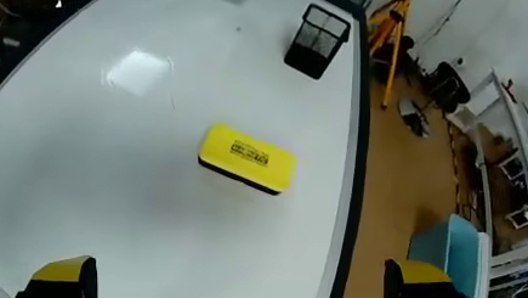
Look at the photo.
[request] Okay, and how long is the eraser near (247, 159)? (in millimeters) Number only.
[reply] 113
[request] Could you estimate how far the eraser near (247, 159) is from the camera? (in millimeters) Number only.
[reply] 292
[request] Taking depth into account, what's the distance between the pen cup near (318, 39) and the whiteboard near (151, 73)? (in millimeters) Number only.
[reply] 264
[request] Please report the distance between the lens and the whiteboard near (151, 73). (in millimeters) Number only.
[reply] 354
